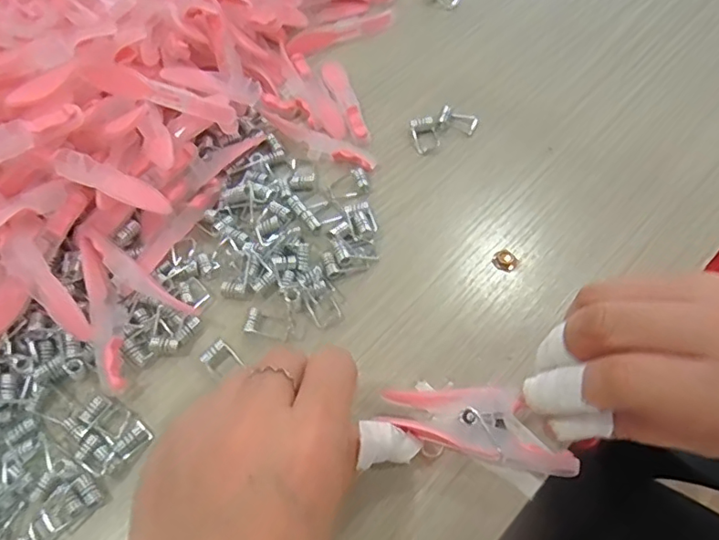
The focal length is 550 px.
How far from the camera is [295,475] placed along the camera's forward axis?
0.567ft

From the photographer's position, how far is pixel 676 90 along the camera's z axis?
1.096ft

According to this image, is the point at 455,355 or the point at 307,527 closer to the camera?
the point at 307,527

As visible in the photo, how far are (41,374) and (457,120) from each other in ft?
0.85

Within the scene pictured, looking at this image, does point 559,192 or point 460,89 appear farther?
point 460,89

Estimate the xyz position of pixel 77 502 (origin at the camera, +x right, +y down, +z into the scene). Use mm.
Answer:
(-120, 98, 234)

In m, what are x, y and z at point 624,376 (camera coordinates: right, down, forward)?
(0.085, 0.034, 0.178)

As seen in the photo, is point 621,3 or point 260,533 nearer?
point 260,533

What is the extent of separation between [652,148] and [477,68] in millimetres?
116

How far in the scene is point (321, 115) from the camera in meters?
0.34

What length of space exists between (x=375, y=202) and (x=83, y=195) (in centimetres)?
15.0

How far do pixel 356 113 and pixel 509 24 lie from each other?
0.14 m

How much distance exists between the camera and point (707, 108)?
0.32 meters

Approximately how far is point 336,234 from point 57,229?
136 millimetres

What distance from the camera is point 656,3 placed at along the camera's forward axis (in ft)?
1.23

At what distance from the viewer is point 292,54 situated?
1.225 ft

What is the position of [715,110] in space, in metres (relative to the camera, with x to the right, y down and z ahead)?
(0.207, -0.093, 0.321)

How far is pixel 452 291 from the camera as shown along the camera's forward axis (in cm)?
27.7

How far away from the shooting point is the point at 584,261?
0.28 metres

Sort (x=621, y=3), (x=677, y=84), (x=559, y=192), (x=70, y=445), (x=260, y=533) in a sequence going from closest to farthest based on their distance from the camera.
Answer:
1. (x=260, y=533)
2. (x=70, y=445)
3. (x=559, y=192)
4. (x=677, y=84)
5. (x=621, y=3)

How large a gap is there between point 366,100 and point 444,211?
9.4 centimetres

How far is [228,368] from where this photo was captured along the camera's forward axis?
0.27m

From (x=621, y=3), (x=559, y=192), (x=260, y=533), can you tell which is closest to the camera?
(x=260, y=533)
